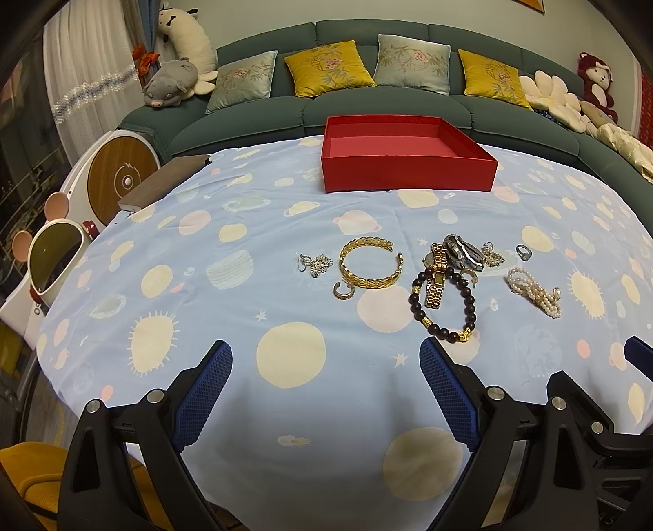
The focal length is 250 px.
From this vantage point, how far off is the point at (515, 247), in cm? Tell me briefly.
The distance between the lens and the point at (515, 247) is 21.9 centimetres.
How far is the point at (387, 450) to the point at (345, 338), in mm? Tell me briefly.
The estimated distance from the point at (345, 338) to the point at (387, 450) is 85 millimetres.
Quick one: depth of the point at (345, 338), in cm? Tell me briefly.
In camera coordinates, the point at (345, 338) has a depth of 17.9 centimetres.
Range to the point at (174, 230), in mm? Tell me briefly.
The range from the camera to the point at (174, 230) is 307 millimetres.
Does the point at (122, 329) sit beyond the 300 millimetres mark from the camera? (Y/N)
N
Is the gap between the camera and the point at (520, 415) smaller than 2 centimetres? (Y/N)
N
